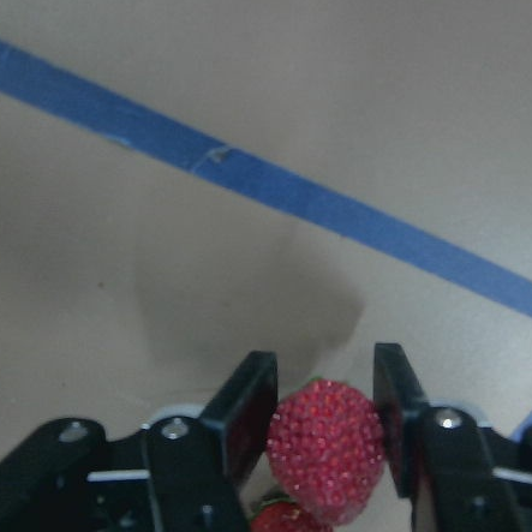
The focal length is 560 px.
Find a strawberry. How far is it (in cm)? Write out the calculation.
Pixel: (326, 443)
Endpoints: (280, 405), (375, 486)
Size in the image = √((375 − 280)² + (486 − 405)²) = 125 px
True size ≈ 2.9 cm
Distance = focal length × true size ÷ size in the image = 560 × 2.9 ÷ 125 = 13.0 cm
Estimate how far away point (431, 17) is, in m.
0.11
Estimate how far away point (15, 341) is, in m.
0.13
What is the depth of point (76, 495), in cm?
9.1
